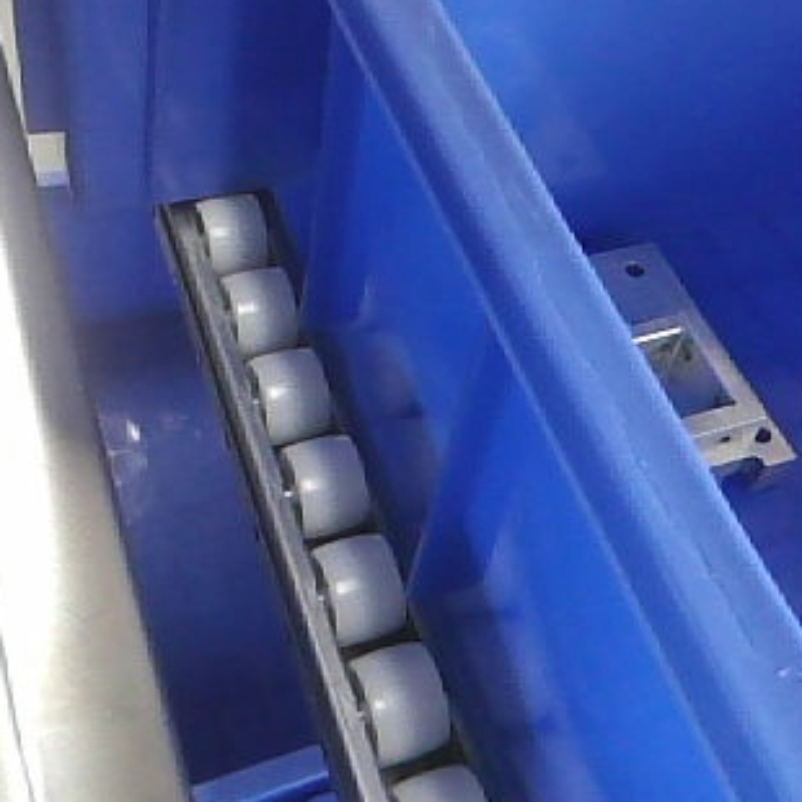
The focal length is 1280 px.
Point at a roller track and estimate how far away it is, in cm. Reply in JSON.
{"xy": [345, 575], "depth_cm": 39.2}
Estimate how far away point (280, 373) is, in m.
0.430
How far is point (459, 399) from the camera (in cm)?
32.5
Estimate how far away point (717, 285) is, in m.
0.485
